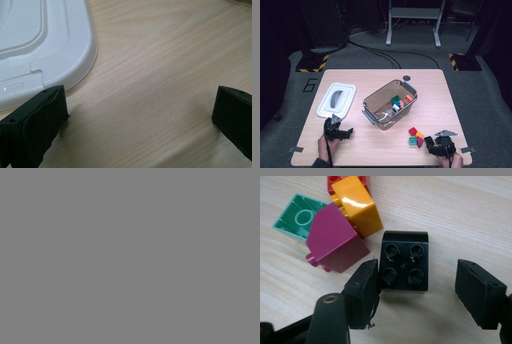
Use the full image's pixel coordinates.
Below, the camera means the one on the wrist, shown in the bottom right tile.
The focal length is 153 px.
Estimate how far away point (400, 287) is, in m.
0.090
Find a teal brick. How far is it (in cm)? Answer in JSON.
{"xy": [295, 216], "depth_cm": 11.9}
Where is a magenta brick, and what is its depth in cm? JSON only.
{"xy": [335, 242], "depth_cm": 9.4}
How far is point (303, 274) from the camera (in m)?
0.120
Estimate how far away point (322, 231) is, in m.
0.096
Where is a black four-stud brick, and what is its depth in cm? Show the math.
Position in the image: (404, 261)
Endpoints: (402, 290), (404, 231)
Size in the image = sqrt((404 - 402)^2 + (290 - 231)^2) = 59 px
Physical size ≈ 3.6 cm
Depth = focal length * physical size / size in the image = 153 * 3.6 / 59 = 9.3 cm
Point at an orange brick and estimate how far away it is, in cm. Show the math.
Position in the image: (356, 205)
Endpoints: (345, 214), (370, 196)
Size in the image = sqrt((370 - 345)^2 + (214 - 196)^2) = 31 px
Physical size ≈ 2.1 cm
Depth = focal length * physical size / size in the image = 153 * 2.1 / 31 = 10.4 cm
